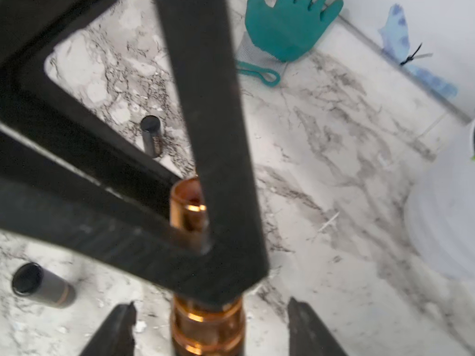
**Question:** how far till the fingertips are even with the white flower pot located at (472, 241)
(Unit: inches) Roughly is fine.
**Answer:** 5

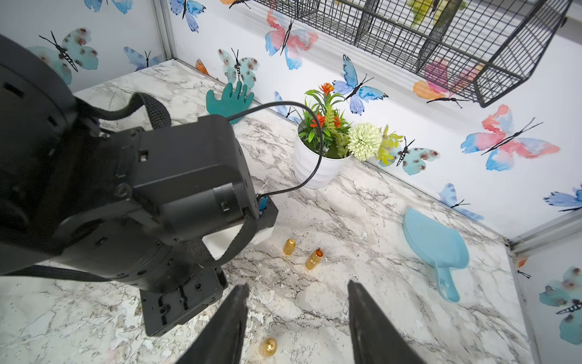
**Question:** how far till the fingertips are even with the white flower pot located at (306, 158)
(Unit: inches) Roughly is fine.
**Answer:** 12

